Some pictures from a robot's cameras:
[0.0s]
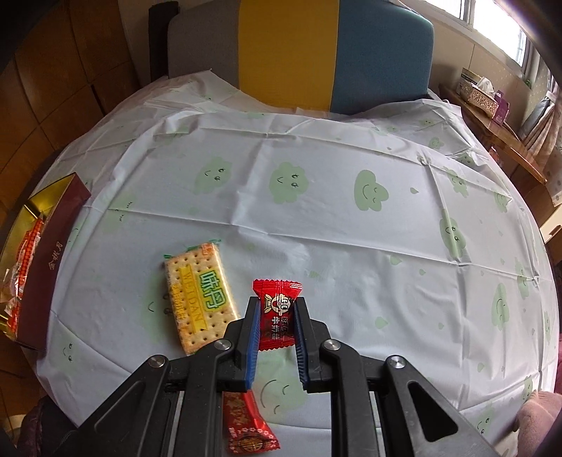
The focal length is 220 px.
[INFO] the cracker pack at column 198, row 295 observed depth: 0.160 m
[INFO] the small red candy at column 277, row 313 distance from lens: 0.118 m
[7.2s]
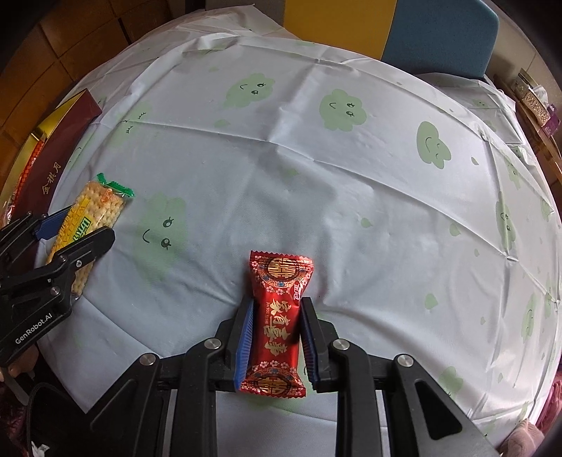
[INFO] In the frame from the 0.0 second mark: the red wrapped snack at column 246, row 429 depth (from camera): 0.109 m
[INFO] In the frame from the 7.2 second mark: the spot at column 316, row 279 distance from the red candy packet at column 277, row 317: 0.037 m
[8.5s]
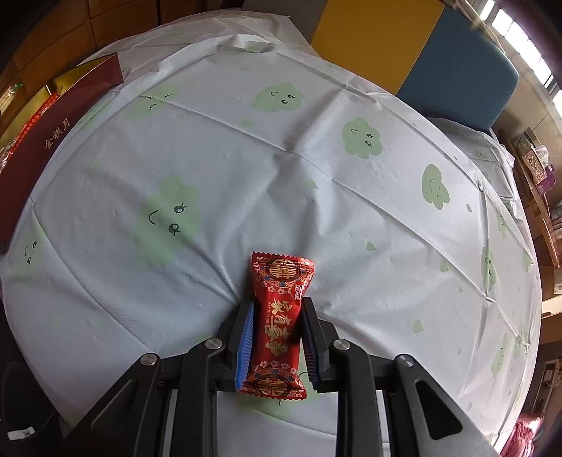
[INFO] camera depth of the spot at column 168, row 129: 0.151 m
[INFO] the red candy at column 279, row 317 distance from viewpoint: 0.104 m
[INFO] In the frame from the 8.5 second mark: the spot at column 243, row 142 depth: 0.158 m
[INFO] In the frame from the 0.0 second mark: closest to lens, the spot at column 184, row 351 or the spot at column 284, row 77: The spot at column 184, row 351
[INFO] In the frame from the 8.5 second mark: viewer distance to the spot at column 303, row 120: 0.178 m
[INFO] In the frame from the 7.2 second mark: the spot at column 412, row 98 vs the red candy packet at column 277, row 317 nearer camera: The red candy packet at column 277, row 317
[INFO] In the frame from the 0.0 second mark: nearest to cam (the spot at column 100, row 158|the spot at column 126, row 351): The spot at column 126, row 351
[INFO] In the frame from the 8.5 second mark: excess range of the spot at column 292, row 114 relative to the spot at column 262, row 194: 0.034 m
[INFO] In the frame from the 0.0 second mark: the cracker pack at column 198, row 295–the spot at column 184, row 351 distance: 0.051 m
